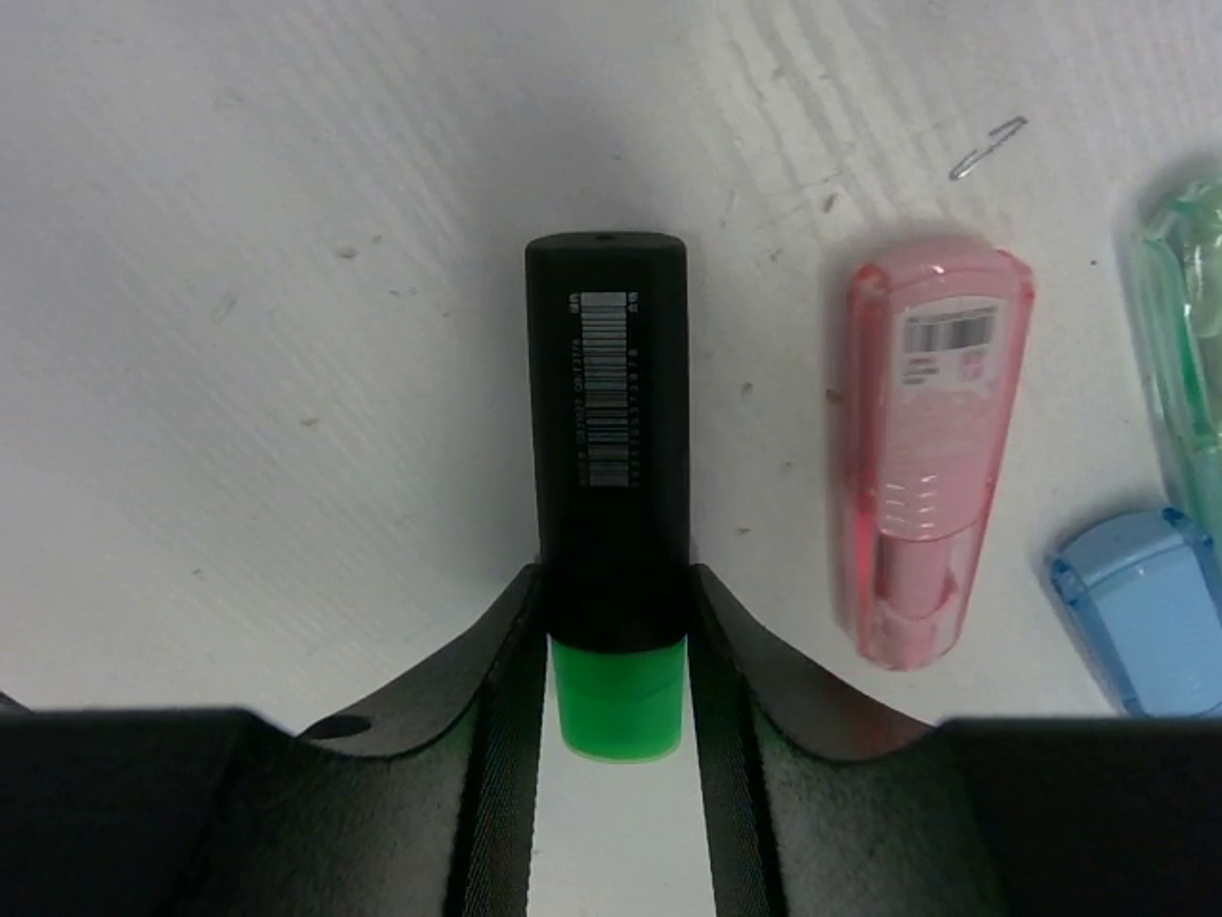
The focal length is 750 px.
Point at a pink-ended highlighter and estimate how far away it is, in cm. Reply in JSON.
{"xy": [940, 310], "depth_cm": 11.3}
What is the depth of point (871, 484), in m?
0.13
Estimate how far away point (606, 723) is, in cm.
13.5
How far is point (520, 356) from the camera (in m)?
0.12
